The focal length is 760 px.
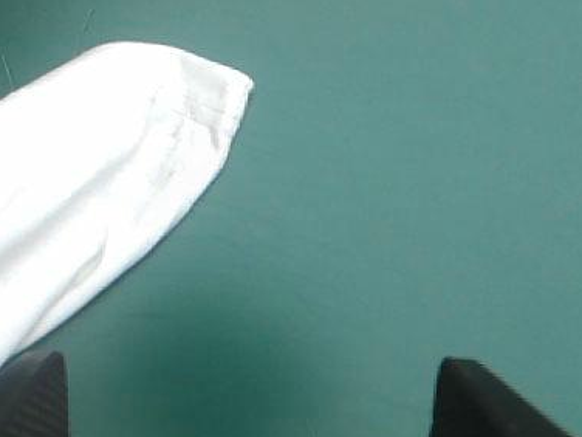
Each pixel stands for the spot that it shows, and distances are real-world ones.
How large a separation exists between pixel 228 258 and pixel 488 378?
159 mm

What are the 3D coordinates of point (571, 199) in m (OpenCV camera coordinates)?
(0.100, -0.007, 0.281)

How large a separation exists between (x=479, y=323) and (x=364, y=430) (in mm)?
54

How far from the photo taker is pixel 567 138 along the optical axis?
0.285m

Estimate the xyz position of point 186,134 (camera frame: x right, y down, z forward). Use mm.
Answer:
(-37, -30, 266)

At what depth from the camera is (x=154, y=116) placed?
0.870 feet

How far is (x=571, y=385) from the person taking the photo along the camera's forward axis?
27.0 centimetres

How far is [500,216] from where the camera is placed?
27.7 cm

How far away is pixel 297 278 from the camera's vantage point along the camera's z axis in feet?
0.872

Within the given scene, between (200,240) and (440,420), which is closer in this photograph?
(440,420)

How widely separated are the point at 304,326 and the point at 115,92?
105mm

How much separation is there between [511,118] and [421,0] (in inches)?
2.16

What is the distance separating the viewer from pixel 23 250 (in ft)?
0.801

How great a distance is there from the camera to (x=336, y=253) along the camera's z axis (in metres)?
0.269

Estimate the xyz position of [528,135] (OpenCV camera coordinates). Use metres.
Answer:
(0.086, -0.030, 0.283)

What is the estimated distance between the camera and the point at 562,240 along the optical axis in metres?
0.278

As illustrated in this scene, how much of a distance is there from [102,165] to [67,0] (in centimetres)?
6.6

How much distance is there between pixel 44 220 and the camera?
248mm

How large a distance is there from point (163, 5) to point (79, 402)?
143 millimetres

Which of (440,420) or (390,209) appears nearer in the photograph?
(440,420)

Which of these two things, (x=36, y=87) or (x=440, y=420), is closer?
(x=440, y=420)
